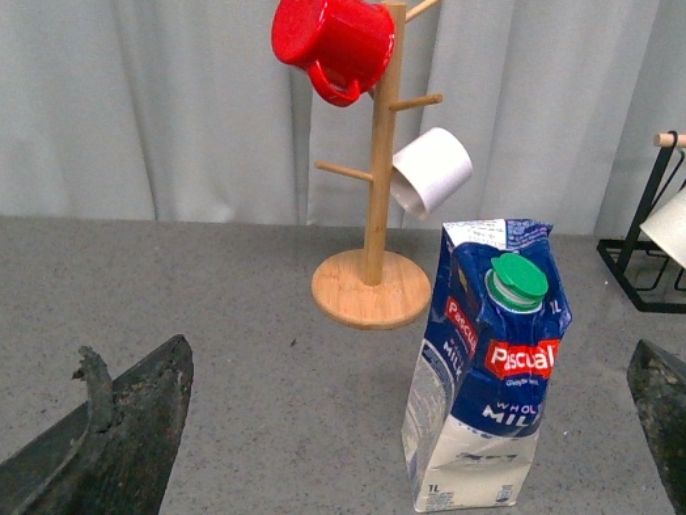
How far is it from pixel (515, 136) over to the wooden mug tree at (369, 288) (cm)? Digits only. 26.5
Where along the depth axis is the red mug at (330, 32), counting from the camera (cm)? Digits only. 37.1
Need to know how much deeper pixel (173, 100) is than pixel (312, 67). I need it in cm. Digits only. 21.9
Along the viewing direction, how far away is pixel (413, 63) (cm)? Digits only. 58.0
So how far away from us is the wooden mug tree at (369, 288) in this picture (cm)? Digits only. 56.2
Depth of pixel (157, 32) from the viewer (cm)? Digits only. 56.4
